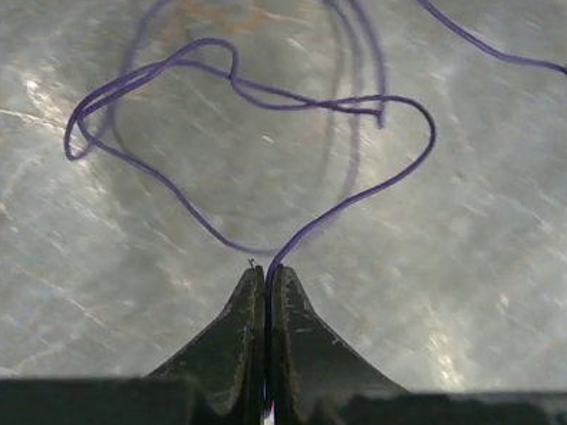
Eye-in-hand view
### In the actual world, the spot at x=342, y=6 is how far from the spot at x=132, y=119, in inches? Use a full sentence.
The Euclidean distance from the spot at x=342, y=6 to the spot at x=132, y=119 measures 3.5 inches.

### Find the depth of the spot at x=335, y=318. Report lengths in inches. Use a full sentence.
The spot at x=335, y=318 has a depth from the camera of 10.3 inches.

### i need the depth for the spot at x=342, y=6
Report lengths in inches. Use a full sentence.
The range from the camera to the spot at x=342, y=6 is 8.3 inches.

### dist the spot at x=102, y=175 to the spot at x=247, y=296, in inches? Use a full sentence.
Going straight from the spot at x=102, y=175 to the spot at x=247, y=296 covers 4.5 inches.

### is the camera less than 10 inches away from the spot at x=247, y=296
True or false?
True

